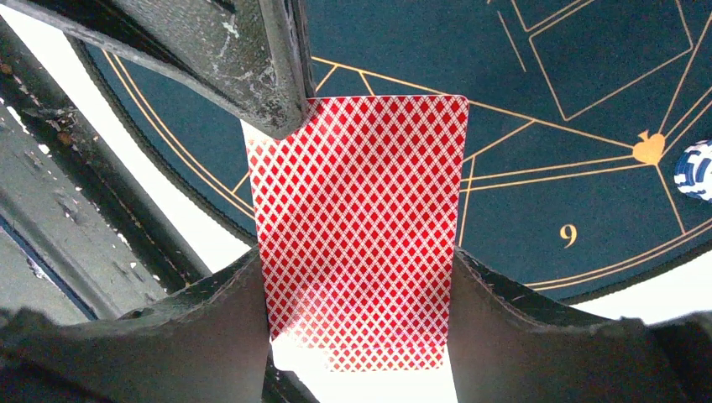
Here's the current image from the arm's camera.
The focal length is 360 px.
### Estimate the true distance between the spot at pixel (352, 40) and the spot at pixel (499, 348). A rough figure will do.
I get 22 cm.

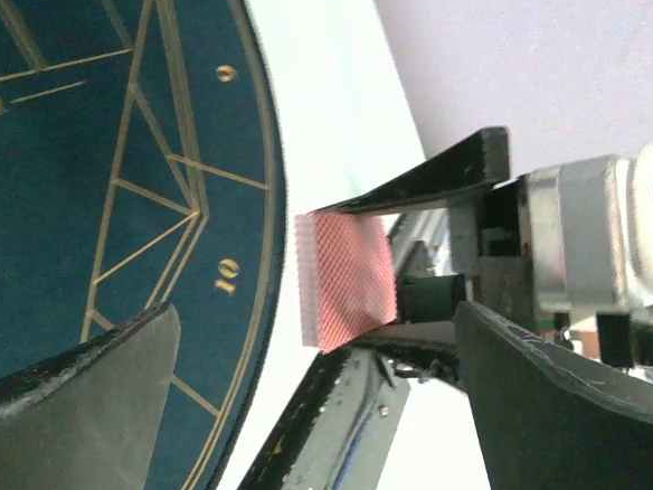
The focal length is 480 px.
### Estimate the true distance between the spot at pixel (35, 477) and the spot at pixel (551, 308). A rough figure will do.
I get 13 cm.

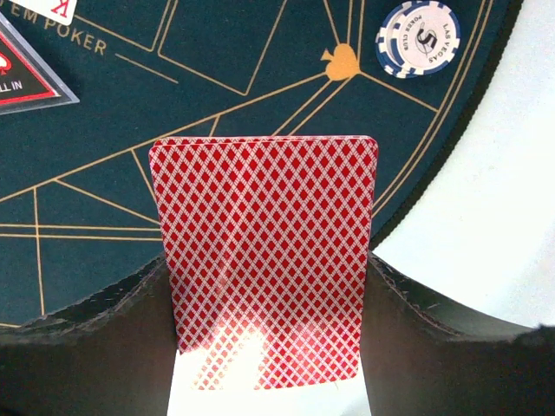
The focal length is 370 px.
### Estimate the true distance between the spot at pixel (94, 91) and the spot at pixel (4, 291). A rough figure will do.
I get 16 cm.

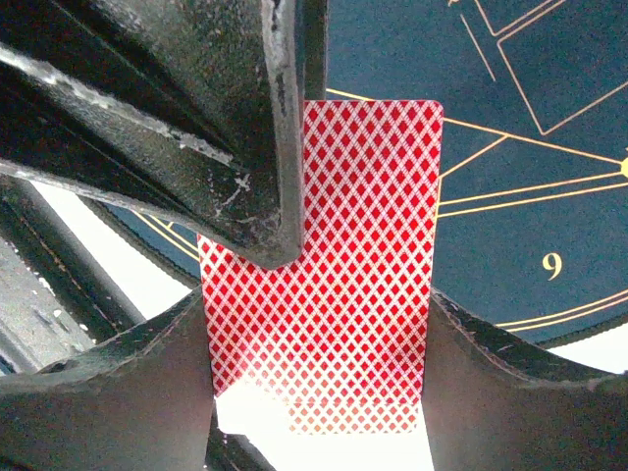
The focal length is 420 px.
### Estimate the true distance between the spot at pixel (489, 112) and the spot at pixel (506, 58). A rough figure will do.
I get 3 cm.

